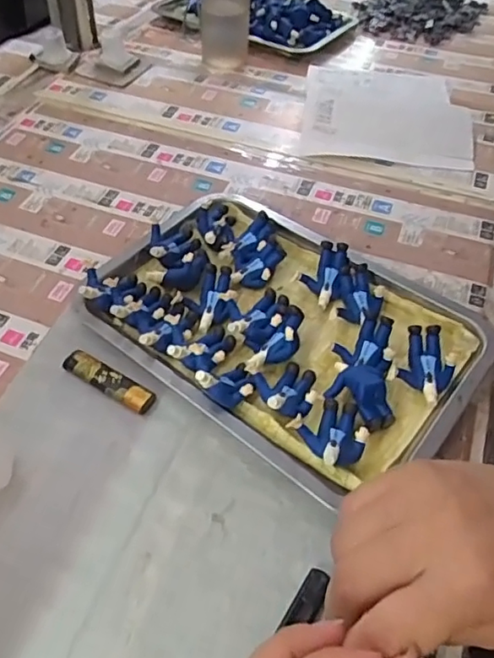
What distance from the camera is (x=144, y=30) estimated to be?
0.89 metres

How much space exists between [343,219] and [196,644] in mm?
398

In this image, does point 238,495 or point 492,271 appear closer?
point 238,495

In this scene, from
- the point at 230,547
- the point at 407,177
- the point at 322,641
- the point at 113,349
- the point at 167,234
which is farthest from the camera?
the point at 407,177

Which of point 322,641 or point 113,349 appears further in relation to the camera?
point 113,349

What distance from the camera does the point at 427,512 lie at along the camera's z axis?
233mm

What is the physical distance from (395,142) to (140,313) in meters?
0.38

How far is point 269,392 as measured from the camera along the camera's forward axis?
0.41 metres

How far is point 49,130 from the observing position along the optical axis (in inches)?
26.45

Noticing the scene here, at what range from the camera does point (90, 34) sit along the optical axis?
806mm

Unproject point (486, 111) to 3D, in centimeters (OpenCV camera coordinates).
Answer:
(31.9, -29.0, 75.1)

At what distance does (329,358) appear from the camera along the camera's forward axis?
46.0 cm

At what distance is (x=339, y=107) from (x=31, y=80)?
0.41 meters

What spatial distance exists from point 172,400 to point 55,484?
0.10 meters

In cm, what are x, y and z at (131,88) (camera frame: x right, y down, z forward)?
(-15.3, -31.9, 73.0)

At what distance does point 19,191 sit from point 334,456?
441 mm

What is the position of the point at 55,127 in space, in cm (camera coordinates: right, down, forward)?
(-23.4, -24.6, 67.5)

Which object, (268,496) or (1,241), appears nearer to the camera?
(268,496)

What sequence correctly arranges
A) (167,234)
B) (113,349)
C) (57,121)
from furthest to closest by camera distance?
1. (57,121)
2. (167,234)
3. (113,349)

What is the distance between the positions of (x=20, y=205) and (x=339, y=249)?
0.34 meters

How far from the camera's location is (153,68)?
30.03 inches

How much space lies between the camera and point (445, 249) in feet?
1.81

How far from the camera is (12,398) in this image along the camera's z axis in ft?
1.44
